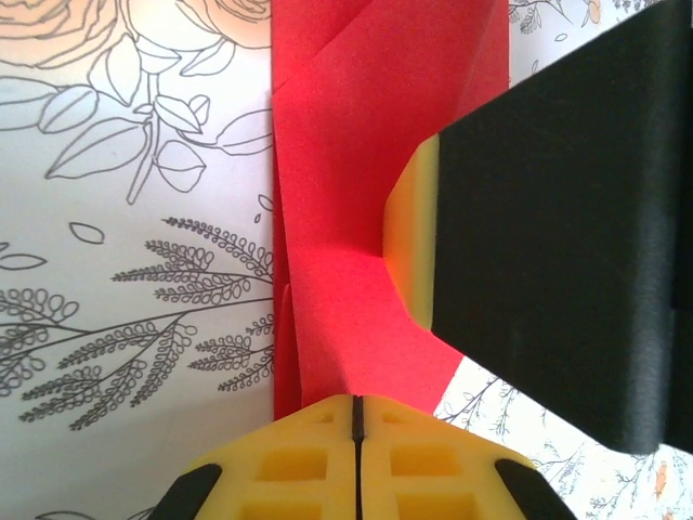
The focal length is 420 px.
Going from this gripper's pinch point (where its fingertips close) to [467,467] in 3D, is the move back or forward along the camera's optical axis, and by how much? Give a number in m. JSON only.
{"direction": "back", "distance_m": 0.032}

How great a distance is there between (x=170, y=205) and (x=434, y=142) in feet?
0.168

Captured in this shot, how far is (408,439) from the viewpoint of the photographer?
7.0cm

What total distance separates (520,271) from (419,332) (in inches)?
2.35

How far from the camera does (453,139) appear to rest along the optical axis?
7.4cm

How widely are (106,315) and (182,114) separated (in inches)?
1.59

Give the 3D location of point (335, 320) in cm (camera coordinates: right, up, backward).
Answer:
(-0.4, -1.5, -10.4)

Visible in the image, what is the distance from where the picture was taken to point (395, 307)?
4.57 inches

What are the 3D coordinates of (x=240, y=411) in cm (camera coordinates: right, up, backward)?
(-2.3, -3.2, -9.0)

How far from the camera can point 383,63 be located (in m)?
0.110

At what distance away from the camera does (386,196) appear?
0.371 ft

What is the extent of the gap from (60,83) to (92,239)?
0.026 meters

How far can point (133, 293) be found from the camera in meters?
0.077

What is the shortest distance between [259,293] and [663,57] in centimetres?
7.8

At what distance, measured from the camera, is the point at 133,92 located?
76 millimetres

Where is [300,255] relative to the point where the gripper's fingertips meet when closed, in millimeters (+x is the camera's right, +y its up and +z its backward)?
(-13, 36, -4)

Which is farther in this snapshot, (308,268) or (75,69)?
(308,268)

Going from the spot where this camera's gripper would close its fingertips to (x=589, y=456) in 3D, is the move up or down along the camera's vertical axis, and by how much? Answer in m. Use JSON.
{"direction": "down", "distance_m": 0.057}

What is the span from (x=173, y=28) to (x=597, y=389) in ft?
0.311

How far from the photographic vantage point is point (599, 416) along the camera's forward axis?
58mm

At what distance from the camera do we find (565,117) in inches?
2.37

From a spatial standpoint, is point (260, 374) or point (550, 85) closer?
point (550, 85)

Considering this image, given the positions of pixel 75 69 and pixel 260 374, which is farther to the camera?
pixel 260 374

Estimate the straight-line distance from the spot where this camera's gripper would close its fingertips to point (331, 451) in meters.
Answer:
0.027

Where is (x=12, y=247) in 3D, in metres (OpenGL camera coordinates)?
(-0.053, 0.002, -0.066)
